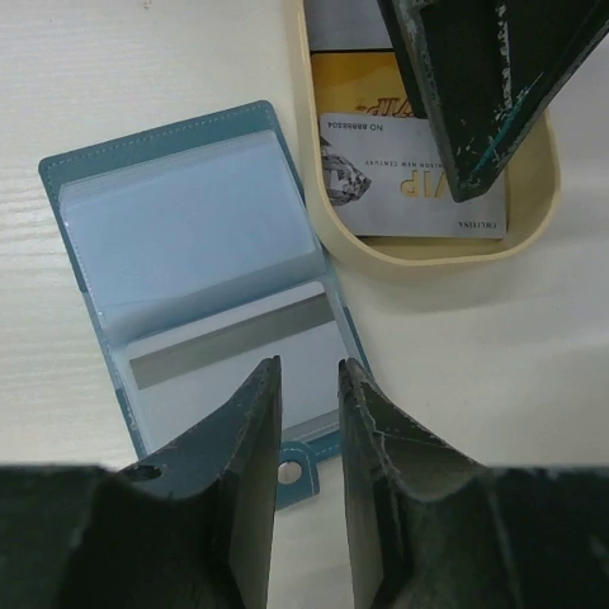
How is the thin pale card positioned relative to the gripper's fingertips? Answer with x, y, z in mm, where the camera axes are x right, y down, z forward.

(34, -73, 97)

